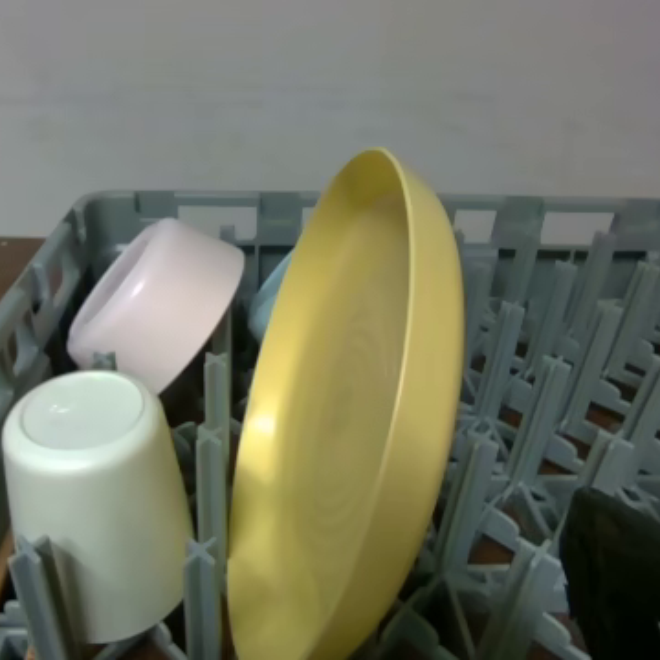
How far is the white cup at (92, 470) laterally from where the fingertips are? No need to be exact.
left 54 millimetres
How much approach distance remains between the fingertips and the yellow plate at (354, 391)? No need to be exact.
140 millimetres
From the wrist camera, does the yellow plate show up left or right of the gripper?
right
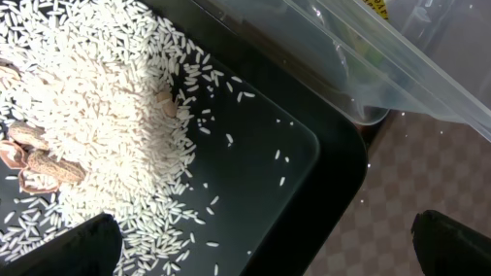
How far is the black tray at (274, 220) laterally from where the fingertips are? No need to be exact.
right 7 millimetres
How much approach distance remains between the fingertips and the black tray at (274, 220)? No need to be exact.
83 millimetres
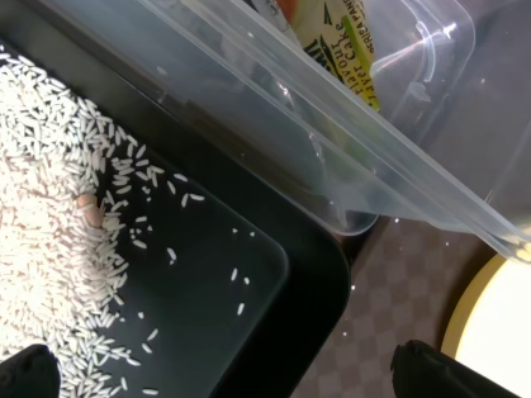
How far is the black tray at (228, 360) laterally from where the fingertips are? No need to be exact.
right 4 millimetres
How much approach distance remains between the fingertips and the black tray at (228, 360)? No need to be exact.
82 millimetres
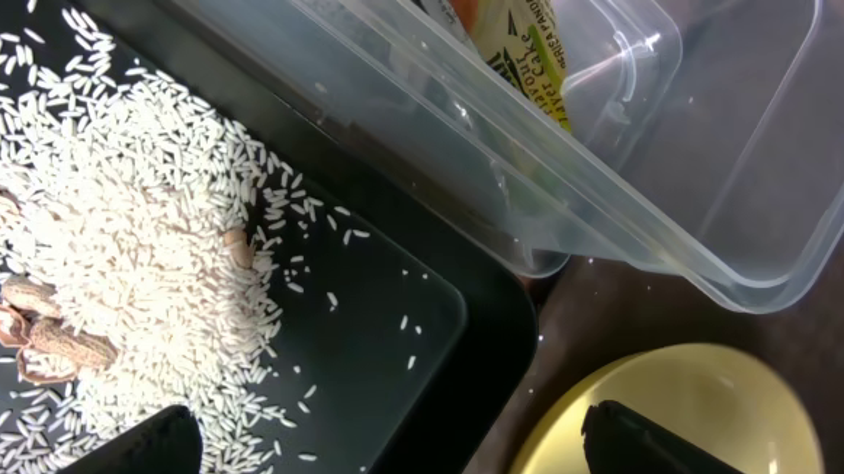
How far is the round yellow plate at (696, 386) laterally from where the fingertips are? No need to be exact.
right 161 millimetres
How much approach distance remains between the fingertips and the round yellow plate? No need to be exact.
120 millimetres
